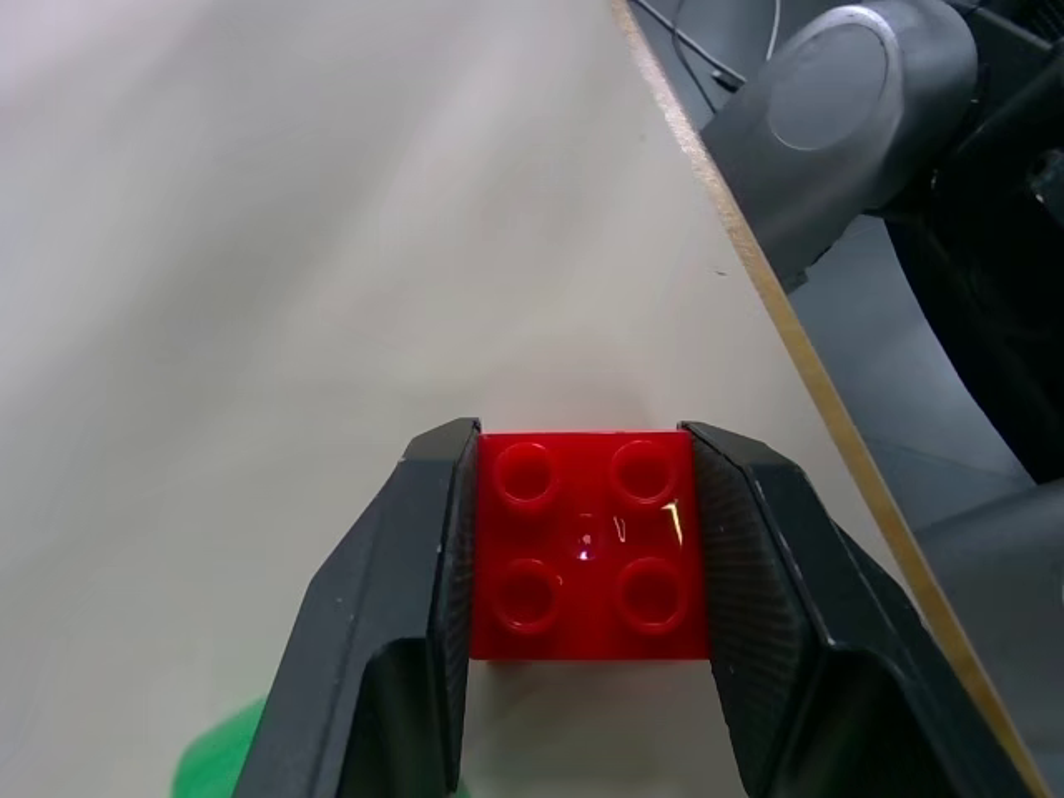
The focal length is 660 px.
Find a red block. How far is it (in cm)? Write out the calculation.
Pixel: (589, 547)
Edges: (589, 433), (589, 659)
Size in pixels = 659 - 433 = 226 px
Physical size ~ 3.1 cm
Distance = focal length * physical size / size in pixels = 660 * 3.1 / 226 = 9.1 cm
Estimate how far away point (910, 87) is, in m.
0.257
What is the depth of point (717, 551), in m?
0.082
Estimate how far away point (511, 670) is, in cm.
9.7
